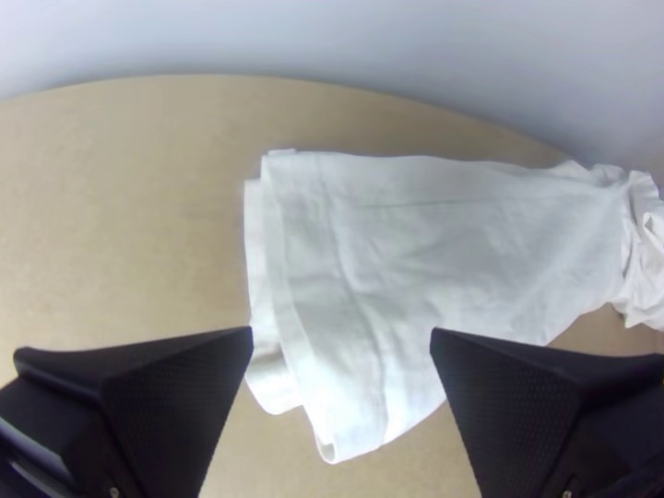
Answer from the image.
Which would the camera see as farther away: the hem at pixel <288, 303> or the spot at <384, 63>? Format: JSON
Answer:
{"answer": "spot at <384, 63>"}
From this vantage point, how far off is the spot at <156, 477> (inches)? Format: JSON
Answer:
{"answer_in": 1.9}
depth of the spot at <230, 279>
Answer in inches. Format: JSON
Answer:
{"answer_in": 6.9}
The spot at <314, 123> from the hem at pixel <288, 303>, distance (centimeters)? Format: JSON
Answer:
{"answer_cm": 16.1}
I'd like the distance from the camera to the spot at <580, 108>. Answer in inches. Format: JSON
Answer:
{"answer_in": 18.1}
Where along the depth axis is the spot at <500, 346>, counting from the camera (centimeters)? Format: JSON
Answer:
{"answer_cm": 7.1}
